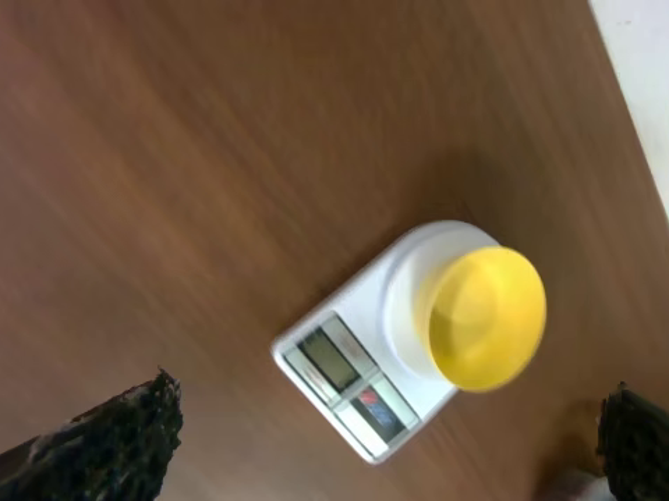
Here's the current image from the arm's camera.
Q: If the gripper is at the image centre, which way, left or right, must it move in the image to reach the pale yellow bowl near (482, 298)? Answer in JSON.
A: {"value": "right"}
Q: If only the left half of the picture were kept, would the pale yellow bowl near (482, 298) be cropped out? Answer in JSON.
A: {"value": "yes"}
